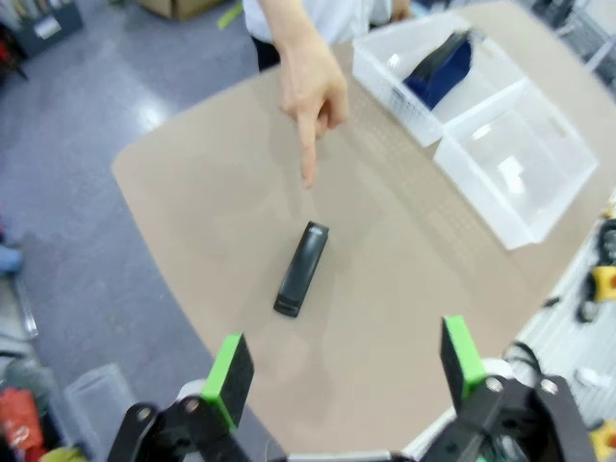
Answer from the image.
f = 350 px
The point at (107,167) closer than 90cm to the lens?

No

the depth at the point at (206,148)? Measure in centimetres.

50.7cm

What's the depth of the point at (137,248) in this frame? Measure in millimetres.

1366mm

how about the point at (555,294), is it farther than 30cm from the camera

Yes

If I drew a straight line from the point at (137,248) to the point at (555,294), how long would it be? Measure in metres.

1.473m

